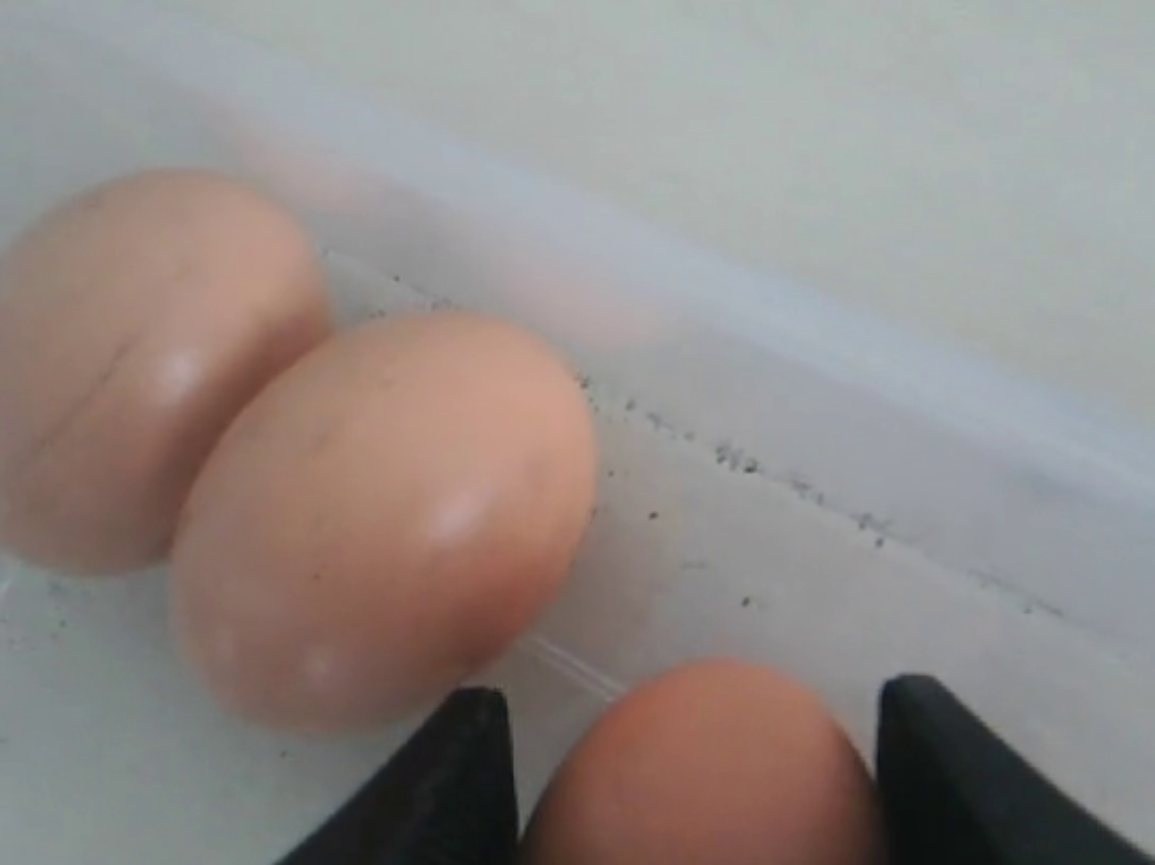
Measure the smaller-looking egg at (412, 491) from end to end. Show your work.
True size ≈ 5.5 cm
Edge pixels: (214, 689), (552, 352)
Size in pixels = √((552 − 214)² + (689 − 352)²) = 477 px
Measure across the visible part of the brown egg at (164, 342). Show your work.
True size ≈ 5.0 cm
Edge pixels: (164, 171), (164, 557)
Size in pixels = 557 − 171 = 386 px
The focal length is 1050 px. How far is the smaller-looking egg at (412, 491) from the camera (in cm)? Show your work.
Distance from the camera = focal length × true size / size in pixels = 1050 × 5.5 / 477 = 12.1 cm
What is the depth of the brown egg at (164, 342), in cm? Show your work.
Distance from the camera = focal length × true size / size in pixels = 1050 × 5.0 / 386 = 13.6 cm
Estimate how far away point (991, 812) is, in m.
0.087
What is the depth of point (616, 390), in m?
0.159
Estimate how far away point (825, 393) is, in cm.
15.2
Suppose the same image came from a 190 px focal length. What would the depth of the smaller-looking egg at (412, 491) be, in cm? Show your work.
Distance from the camera = focal length × true size / size in pixels = 190 × 5.5 / 477 = 2.2 cm
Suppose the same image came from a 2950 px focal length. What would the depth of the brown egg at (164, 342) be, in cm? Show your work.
Distance from the camera = focal length × true size / size in pixels = 2950 × 5.0 / 386 = 38.2 cm
